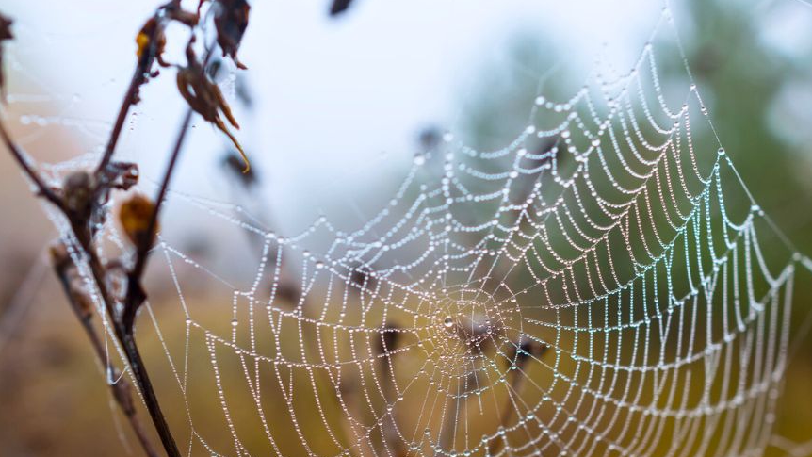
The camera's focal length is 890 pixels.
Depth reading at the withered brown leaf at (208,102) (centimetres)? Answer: 31.8 centimetres
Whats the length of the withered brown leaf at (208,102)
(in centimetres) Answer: 4.4 centimetres
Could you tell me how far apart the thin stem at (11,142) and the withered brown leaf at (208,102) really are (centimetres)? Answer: 6.9 centimetres
